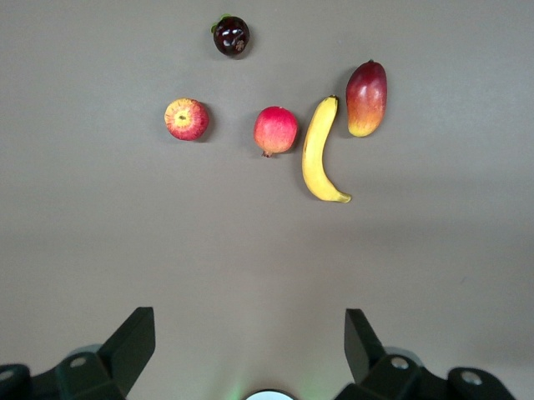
### What's the distance between the gripper's fingertips and the apple?
Roughly 17.7 inches.

### What's the distance from the claw tips to the banana?
Roughly 17.4 inches.

